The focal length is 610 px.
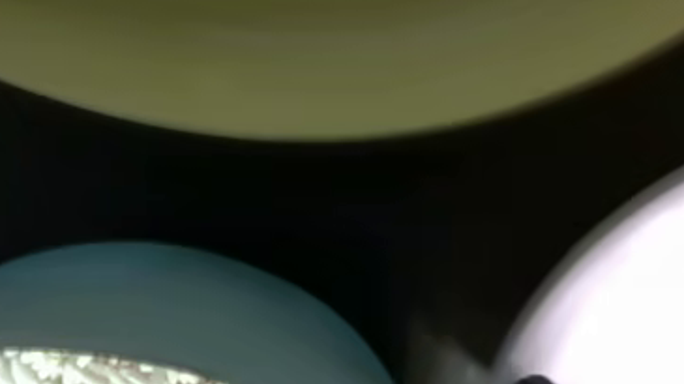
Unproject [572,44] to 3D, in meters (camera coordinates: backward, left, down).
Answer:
(-0.092, -0.036, -0.023)

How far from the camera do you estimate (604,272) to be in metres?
0.095

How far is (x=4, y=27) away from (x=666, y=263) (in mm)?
107

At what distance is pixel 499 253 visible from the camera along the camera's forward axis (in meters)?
0.108

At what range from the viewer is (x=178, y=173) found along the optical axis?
0.103 m

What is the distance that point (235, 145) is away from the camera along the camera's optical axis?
101 millimetres

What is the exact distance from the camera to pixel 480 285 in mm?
109

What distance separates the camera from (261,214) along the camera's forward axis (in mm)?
106

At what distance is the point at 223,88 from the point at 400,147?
0.097 ft

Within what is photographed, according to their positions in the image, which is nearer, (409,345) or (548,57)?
(548,57)

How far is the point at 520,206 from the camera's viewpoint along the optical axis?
10.5 centimetres

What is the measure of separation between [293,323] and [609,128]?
0.062 m

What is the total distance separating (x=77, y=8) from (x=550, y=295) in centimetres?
8.7

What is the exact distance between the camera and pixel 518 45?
0.304ft

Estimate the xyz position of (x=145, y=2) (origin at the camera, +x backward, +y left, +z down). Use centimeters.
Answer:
(-9.2, 2.9, -2.8)

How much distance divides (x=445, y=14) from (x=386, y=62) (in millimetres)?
12

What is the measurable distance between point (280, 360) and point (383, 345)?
32mm

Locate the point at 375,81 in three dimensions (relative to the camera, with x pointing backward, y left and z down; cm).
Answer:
(-9.6, -0.5, -1.7)

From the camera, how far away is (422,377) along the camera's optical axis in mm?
113

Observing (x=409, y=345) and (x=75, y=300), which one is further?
(x=409, y=345)

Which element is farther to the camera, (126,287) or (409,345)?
(409,345)
